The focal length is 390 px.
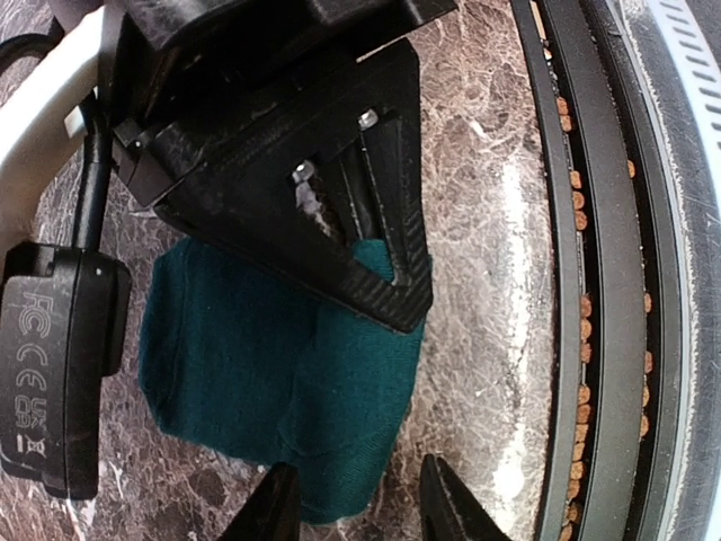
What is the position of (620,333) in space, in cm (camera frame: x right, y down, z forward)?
(10.1, 2.3, 12.0)

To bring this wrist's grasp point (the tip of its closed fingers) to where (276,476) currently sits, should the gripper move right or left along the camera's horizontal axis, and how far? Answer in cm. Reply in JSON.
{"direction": "left", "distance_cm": 1.9}

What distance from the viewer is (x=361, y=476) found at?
0.352 feet

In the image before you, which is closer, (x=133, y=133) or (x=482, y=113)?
(x=133, y=133)

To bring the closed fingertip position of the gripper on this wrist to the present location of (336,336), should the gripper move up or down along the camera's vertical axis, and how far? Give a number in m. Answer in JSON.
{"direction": "up", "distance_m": 0.033}

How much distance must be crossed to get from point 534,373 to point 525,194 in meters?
0.07

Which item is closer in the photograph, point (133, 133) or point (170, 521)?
point (133, 133)

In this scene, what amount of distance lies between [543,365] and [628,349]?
3.6 centimetres

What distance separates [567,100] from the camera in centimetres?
14.3

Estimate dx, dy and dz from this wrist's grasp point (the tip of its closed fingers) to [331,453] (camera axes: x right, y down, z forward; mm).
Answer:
(-8, 2, 16)

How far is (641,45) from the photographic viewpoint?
5.28 inches

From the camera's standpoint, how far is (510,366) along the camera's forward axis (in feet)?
0.41

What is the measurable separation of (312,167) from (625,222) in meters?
0.13

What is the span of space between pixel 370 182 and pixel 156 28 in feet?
0.25

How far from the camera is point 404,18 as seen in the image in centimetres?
6.4

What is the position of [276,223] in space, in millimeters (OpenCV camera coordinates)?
(-14, -9, 72)

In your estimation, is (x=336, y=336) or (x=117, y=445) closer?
(x=336, y=336)

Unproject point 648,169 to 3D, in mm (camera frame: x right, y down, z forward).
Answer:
(127, -44, 128)

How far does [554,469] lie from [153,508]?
0.546 ft

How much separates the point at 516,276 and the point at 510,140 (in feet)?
0.18

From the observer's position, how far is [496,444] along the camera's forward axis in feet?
0.40

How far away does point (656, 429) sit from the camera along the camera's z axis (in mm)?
111

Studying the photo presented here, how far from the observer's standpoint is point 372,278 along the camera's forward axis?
9.8cm

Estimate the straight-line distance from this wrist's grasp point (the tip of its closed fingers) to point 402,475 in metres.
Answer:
0.04

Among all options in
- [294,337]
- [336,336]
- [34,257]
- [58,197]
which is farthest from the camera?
[58,197]

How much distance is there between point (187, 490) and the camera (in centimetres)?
13.4

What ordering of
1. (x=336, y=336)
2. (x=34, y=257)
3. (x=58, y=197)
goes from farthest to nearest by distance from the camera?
1. (x=58, y=197)
2. (x=336, y=336)
3. (x=34, y=257)
